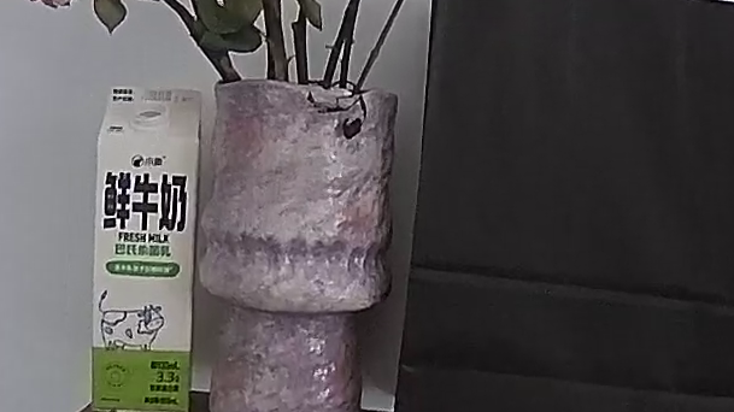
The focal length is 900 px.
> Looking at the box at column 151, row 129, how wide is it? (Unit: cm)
Approximately 6.9 cm
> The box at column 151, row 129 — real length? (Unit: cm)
Approximately 23.2 cm
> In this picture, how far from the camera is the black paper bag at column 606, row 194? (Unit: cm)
Approximately 56.1 cm
